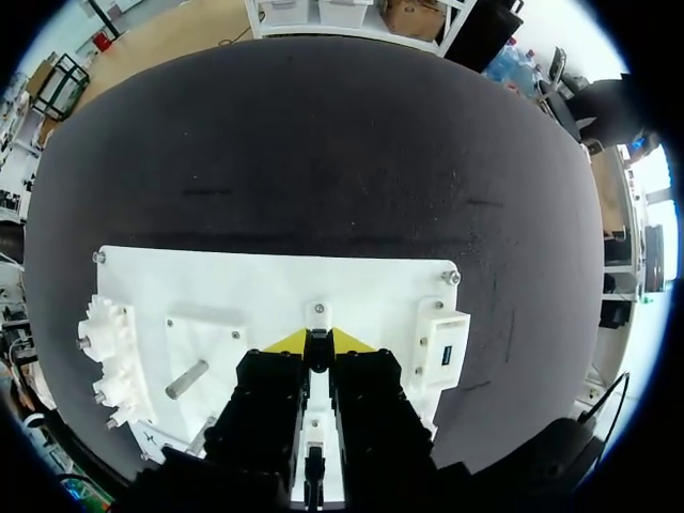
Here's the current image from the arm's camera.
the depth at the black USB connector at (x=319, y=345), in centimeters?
9.8 cm from the camera.

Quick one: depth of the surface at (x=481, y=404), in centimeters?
13.8 cm from the camera.

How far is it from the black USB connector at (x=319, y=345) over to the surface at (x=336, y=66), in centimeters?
Approximately 20.8 cm.

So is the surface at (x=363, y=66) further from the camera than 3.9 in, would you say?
yes

